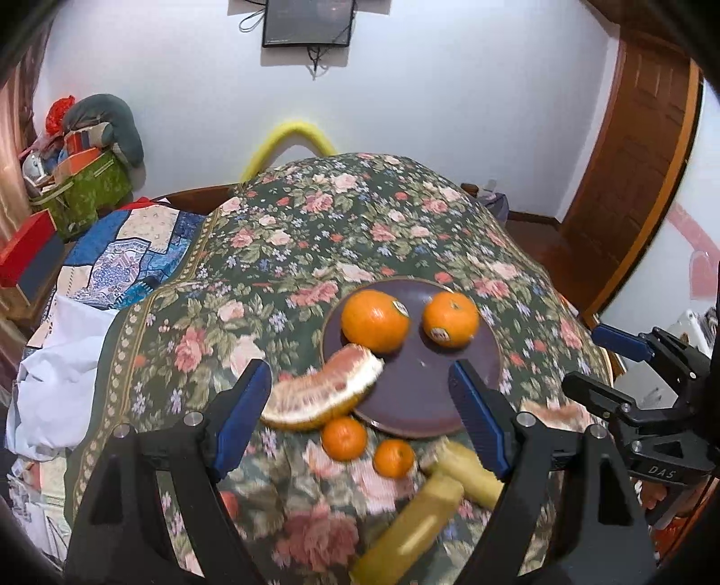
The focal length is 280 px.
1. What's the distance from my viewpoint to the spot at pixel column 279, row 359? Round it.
about 26 centimetres
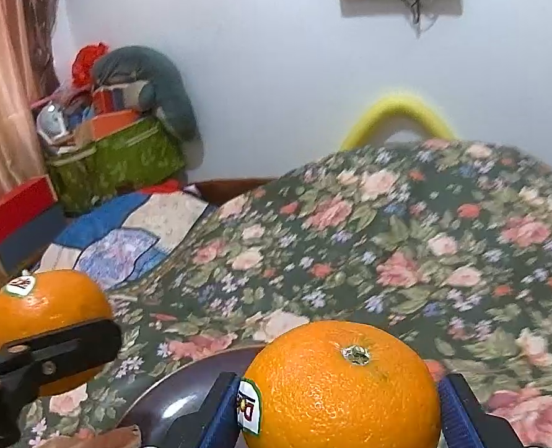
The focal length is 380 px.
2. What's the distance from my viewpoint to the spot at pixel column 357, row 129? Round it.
about 138 centimetres
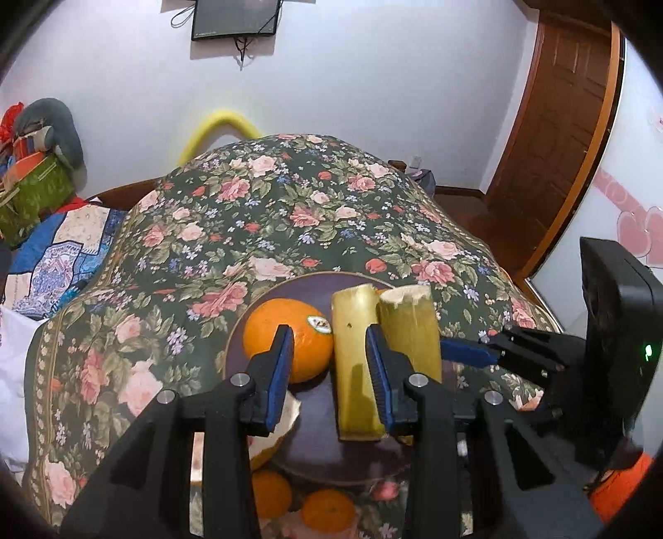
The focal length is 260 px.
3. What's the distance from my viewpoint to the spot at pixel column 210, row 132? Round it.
about 106 centimetres
